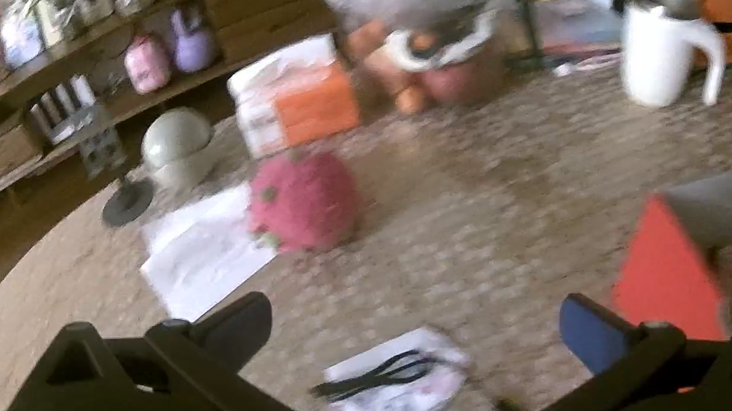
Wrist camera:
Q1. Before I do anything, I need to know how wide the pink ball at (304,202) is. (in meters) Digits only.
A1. 0.094

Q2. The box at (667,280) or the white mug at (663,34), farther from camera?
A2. white mug

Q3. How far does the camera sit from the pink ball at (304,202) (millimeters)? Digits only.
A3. 353

